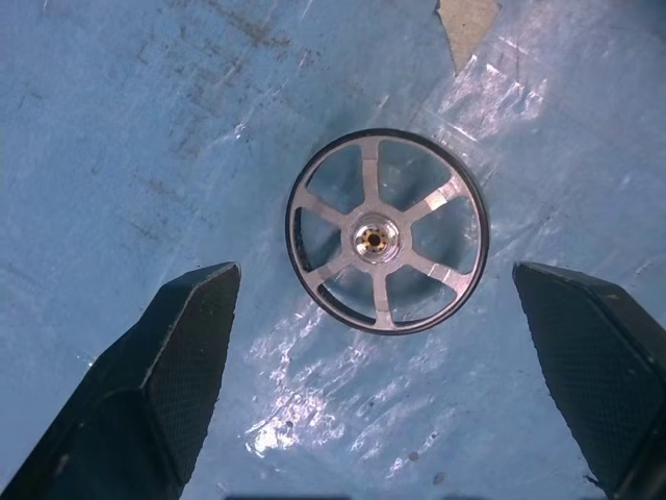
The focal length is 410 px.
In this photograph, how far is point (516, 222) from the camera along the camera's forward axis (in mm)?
178

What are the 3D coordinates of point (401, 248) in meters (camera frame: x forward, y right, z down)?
(0.156, 0.026, -0.001)

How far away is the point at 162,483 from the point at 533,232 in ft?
0.547

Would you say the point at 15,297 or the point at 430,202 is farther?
the point at 15,297

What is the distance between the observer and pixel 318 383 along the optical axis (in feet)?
0.682

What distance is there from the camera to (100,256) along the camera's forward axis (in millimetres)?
204

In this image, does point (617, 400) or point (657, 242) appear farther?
point (657, 242)

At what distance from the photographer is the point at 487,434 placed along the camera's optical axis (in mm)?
204

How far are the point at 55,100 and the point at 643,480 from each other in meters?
0.241

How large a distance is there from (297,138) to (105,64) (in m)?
0.092

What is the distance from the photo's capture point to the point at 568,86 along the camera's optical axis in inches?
6.40

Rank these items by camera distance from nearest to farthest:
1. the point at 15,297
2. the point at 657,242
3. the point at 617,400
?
the point at 617,400
the point at 657,242
the point at 15,297

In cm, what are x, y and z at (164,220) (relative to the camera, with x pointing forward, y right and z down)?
(19.6, -8.1, -1.5)

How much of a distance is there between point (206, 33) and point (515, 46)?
128 mm

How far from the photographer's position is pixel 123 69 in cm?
18.1

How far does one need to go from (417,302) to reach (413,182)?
55 mm

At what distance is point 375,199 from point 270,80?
2.82 inches

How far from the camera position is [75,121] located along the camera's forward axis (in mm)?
189

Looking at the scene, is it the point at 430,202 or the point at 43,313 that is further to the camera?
the point at 43,313

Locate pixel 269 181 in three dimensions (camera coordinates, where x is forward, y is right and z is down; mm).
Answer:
(186, -29, -32)

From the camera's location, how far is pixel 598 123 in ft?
0.540

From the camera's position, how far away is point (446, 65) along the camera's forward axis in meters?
0.166

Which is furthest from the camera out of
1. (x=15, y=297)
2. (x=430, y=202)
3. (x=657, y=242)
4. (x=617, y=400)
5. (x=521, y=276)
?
(x=15, y=297)
